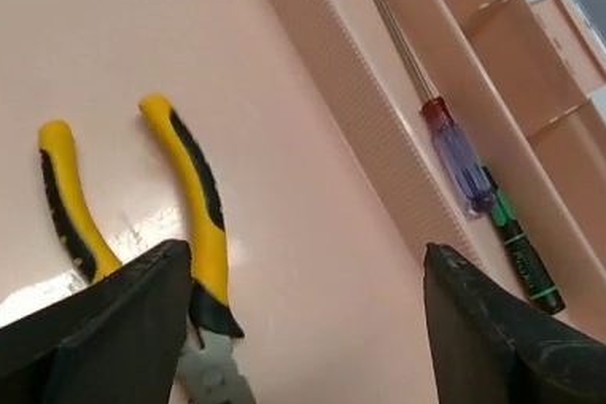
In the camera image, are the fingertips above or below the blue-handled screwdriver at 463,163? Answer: below
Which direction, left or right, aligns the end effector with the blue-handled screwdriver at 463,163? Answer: right
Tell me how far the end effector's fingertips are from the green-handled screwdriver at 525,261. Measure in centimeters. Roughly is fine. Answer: about 25 cm
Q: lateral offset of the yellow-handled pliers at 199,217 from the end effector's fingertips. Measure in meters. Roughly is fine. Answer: left: 0.04 m
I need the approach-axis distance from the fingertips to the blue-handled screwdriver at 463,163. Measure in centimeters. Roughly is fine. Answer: about 17 cm
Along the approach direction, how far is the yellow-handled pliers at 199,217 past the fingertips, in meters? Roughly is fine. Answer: about 0.06 m
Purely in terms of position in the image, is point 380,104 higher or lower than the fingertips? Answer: higher
